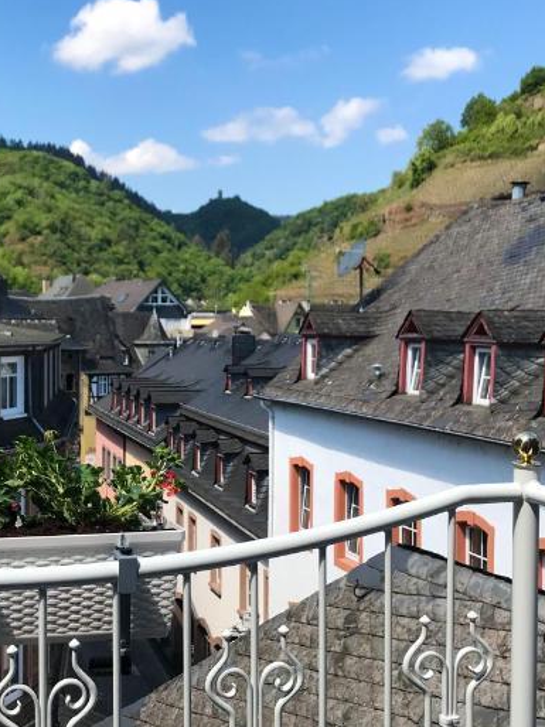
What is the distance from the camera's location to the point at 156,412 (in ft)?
84.4

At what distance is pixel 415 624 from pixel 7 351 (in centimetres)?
1431

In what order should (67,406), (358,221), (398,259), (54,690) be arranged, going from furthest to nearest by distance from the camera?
(358,221) → (398,259) → (67,406) → (54,690)

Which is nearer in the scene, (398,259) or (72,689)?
(72,689)

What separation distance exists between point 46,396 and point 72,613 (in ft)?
56.5

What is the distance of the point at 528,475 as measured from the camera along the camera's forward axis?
210 centimetres

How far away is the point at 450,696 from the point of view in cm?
201

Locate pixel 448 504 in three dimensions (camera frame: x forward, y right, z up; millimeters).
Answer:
(2004, 354, -285)

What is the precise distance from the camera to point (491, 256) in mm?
18528

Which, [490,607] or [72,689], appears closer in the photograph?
[72,689]

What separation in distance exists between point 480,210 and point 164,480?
57.9 feet

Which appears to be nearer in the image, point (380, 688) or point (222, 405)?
point (380, 688)

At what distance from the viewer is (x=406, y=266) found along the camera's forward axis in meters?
21.1

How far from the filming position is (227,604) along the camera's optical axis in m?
19.4

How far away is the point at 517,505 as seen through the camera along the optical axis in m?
2.11

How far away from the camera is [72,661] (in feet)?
5.38

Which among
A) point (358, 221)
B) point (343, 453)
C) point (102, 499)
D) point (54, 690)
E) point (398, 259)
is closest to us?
point (54, 690)

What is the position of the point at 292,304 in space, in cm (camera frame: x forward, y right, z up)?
(6313, 123, 367)

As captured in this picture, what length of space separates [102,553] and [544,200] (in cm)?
1698

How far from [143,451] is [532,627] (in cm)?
2461

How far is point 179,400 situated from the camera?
83.6ft

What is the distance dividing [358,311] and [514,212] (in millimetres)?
3433

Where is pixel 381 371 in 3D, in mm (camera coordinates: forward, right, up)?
(17147, 1866, -145)
